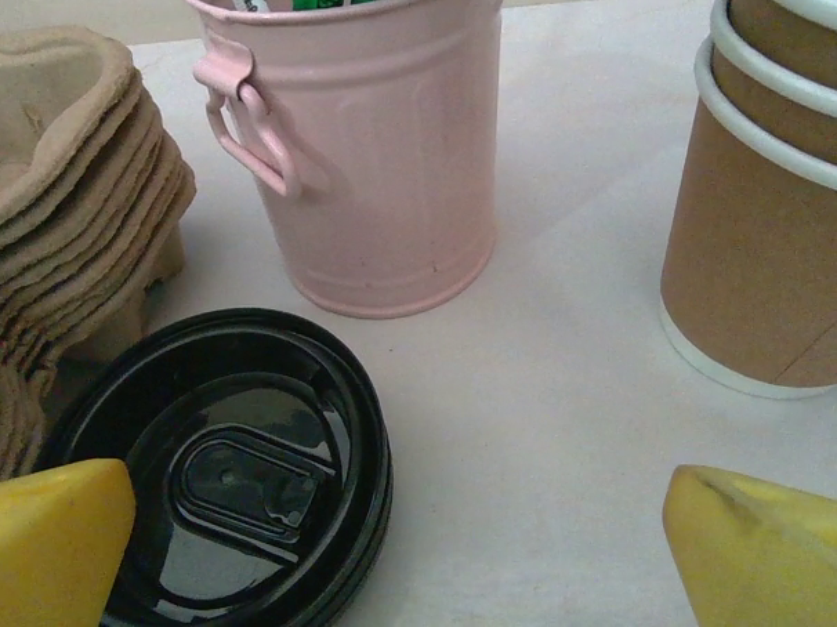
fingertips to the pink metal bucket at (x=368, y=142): 9.5 centimeters
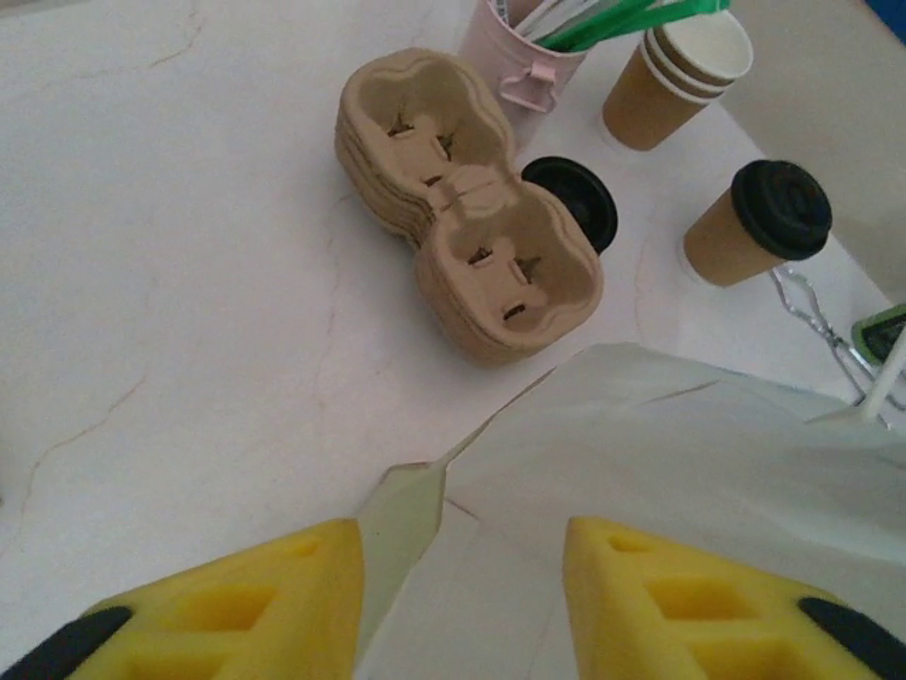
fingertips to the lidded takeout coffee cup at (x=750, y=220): 42.2 centimeters
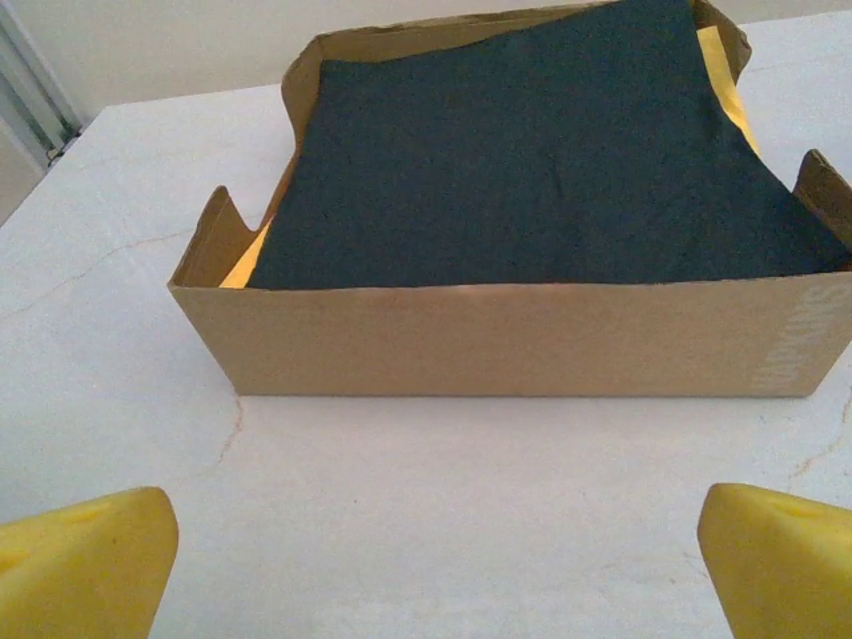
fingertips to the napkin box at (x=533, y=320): 7.3 centimeters
